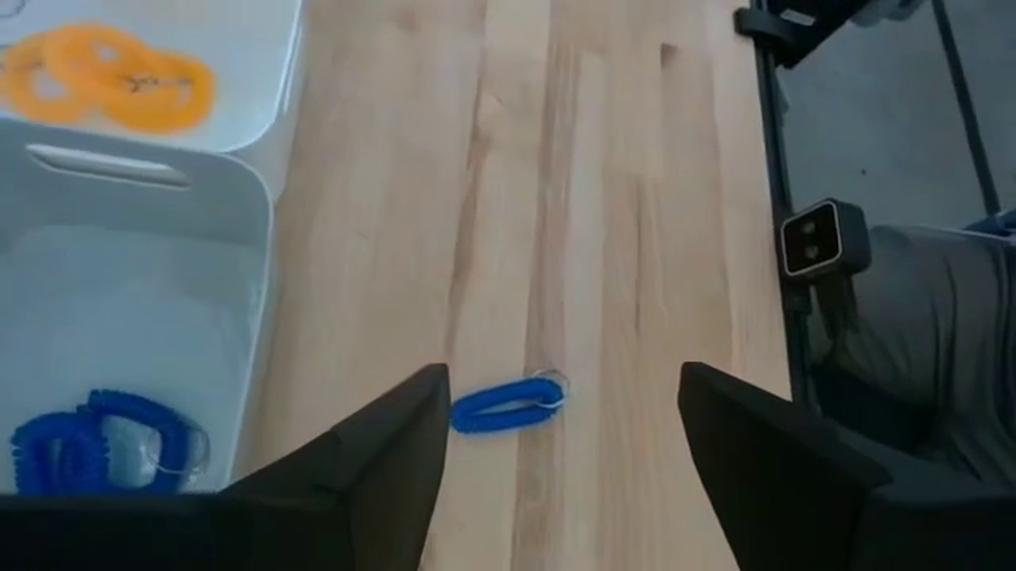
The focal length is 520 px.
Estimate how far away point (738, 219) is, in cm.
37.4
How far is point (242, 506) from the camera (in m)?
0.041
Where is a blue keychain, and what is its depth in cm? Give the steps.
Position in the image: (508, 402)
Edges: (503, 384), (516, 428)
Size in the image = √((516 - 503)² + (428 - 384)²) = 46 px
True size ≈ 2.4 cm
Distance from the camera = focal length · true size / size in the image = 520 · 2.4 / 46 = 27.1 cm
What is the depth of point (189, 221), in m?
0.249
